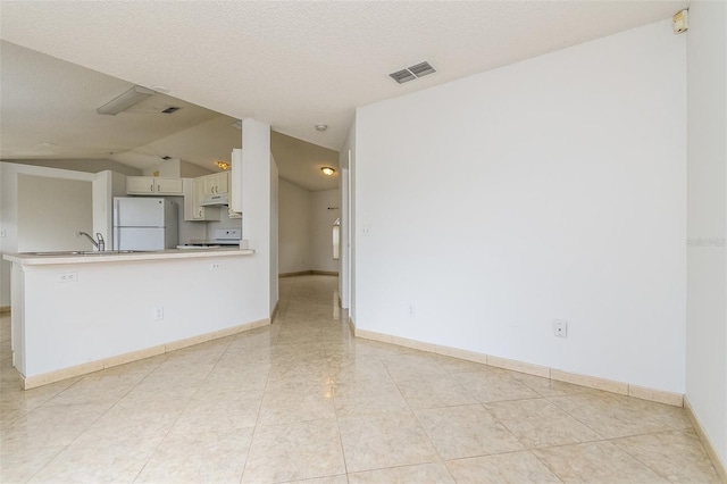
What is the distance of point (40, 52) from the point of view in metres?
2.41

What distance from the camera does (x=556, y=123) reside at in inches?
91.3

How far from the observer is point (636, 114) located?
204 centimetres

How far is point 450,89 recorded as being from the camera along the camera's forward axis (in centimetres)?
280

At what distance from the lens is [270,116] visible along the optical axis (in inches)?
141

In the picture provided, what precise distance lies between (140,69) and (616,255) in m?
3.70

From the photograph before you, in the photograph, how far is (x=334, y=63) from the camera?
2453 millimetres

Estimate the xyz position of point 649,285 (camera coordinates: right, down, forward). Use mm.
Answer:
(1805, 276, 2020)

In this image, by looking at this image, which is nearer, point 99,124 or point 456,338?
point 456,338

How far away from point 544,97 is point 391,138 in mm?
1332

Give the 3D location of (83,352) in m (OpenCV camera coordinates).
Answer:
(-2.14, 0.85, 2.44)

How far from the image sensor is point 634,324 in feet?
6.79

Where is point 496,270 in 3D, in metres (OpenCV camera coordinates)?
(1.08, 0.23, 2.58)

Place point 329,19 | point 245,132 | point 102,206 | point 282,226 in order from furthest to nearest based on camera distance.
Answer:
point 282,226, point 102,206, point 245,132, point 329,19

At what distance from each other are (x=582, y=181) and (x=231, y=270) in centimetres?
335

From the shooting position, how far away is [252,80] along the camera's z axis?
2.71 meters

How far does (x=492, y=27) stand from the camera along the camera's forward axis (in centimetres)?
204

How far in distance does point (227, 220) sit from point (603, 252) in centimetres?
599

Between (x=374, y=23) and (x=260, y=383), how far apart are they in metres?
2.51

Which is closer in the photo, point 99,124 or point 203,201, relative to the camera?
point 99,124

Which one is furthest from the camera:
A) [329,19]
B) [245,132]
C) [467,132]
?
[245,132]

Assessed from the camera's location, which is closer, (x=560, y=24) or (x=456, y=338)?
(x=560, y=24)

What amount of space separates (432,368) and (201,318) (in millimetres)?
2314
